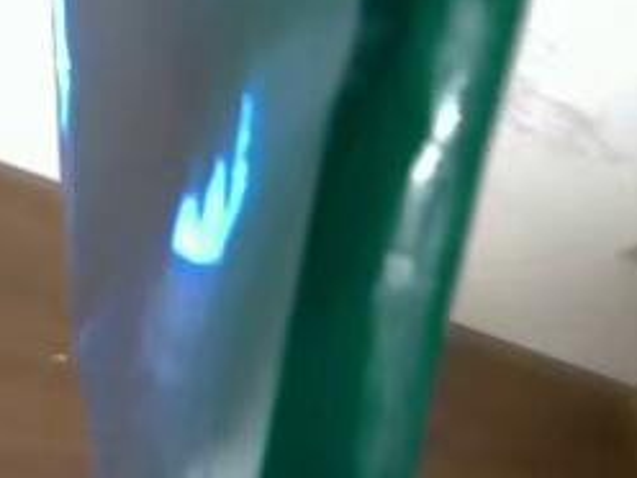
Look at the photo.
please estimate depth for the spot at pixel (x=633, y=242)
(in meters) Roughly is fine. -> 0.56 meters
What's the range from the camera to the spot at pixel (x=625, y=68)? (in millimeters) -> 411 millimeters
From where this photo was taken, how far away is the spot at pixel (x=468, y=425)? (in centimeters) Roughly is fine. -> 62 centimeters
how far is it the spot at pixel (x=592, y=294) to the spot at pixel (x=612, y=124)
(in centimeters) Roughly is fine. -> 20 centimeters
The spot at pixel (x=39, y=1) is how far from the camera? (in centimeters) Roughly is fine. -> 34 centimeters
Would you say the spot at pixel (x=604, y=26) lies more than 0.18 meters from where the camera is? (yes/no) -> yes
